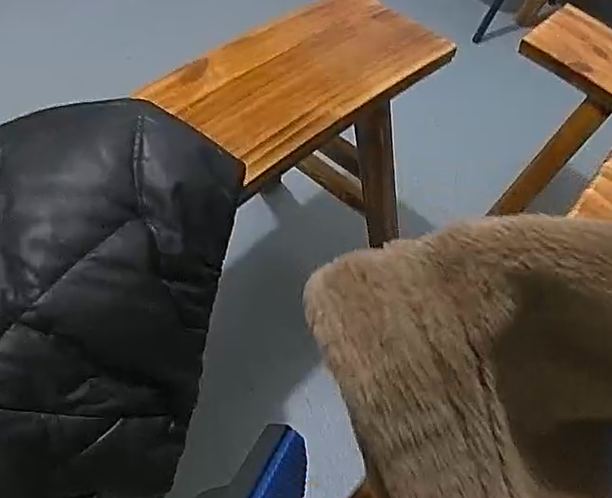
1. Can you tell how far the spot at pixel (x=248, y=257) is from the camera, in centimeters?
About 109.9 centimeters from the camera.
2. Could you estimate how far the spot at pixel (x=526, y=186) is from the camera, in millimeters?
Its depth is about 1054 millimeters.
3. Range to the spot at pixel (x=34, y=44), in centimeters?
Maybe 142.8 centimeters.
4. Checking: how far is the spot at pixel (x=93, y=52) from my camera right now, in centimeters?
Approximately 141.9 centimeters.
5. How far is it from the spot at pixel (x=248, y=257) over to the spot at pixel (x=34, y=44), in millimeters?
946 millimeters
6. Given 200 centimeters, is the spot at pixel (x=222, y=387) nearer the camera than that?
yes
